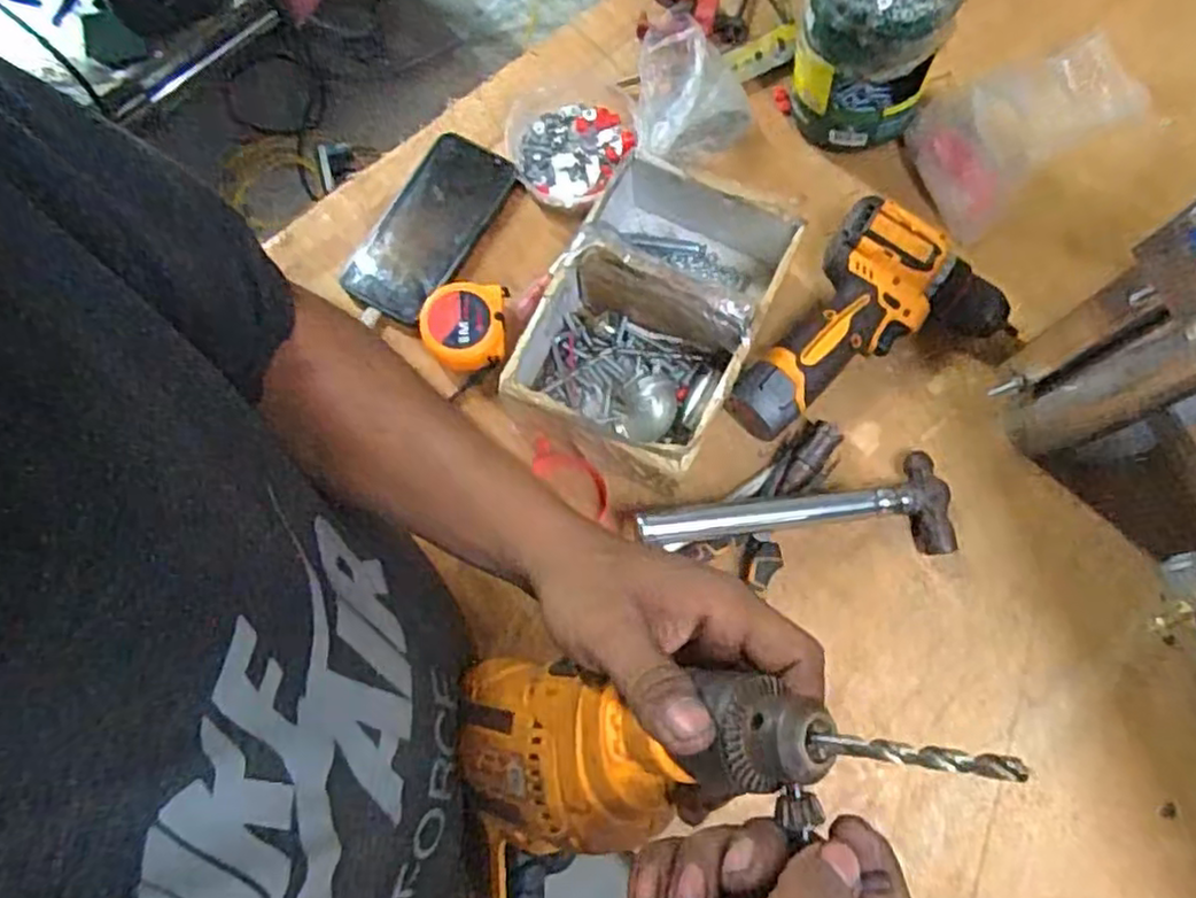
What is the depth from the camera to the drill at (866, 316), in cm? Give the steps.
Opposite edges: (725, 409), (996, 286)
Real size across the view ≈ 22.8 cm
Size in pixels = √((996 - 725)² + (409 - 286)²) = 298 px
Focal length ≈ 760 px
Distance from the camera = focal length × real size / size in pixels = 760 × 22.8 / 298 = 58.1 cm
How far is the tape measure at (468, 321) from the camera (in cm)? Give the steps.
Opposite edges: (464, 281), (464, 374)
Real size across the view ≈ 7.3 cm
Size in pixels = 374 - 281 = 93 px
Distance from the camera = focal length × real size / size in pixels = 760 × 7.3 / 93 = 59.7 cm
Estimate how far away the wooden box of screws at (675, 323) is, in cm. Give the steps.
Opposite edges: (711, 186), (582, 451)
Real size across the view ≈ 22.2 cm
Size in pixels = √((711 - 582)² + (451 - 186)²) = 295 px
Distance from the camera = focal length × real size / size in pixels = 760 × 22.2 / 295 = 57.2 cm
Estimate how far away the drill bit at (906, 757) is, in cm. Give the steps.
Opposite edges: (807, 741), (1029, 771)
Real size across the view ≈ 6.6 cm
Size in pixels = √((1029 - 807)² + (771 - 741)²) = 224 px
Distance from the camera = focal length × real size / size in pixels = 760 × 6.6 / 224 = 22.4 cm
